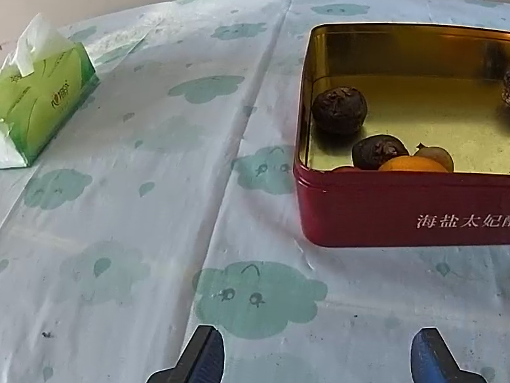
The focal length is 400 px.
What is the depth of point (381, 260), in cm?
20.6
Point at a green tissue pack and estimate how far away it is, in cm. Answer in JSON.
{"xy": [38, 88], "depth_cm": 28.3}
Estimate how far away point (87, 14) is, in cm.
64.0
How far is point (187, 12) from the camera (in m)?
0.474
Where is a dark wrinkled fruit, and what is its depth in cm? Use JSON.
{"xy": [340, 109], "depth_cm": 25.8}
